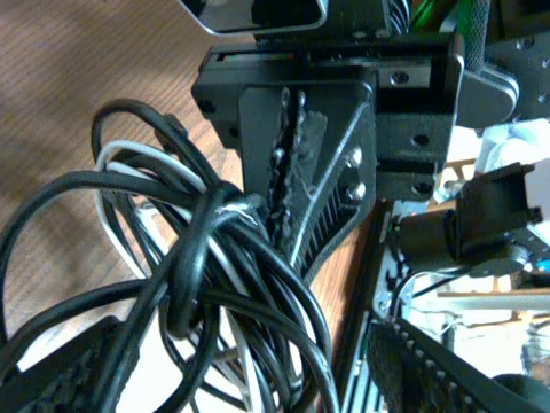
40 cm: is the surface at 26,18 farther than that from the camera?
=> Nope
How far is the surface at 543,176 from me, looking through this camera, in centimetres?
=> I'd estimate 30.6 cm.
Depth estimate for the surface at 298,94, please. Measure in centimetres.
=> It's roughly 12.3 cm from the lens.
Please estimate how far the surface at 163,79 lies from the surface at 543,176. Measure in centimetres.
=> ~30.9 cm
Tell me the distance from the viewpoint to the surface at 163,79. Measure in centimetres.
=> I'd say 28.0 cm.
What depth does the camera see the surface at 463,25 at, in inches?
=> Around 6.7 in.
